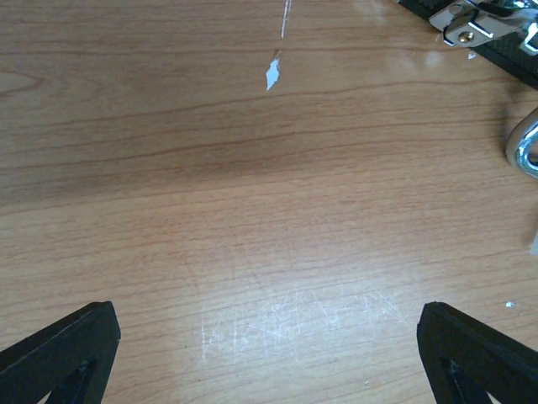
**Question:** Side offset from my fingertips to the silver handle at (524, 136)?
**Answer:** Right: 12.4cm.

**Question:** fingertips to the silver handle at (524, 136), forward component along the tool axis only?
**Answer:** About 8.5cm.

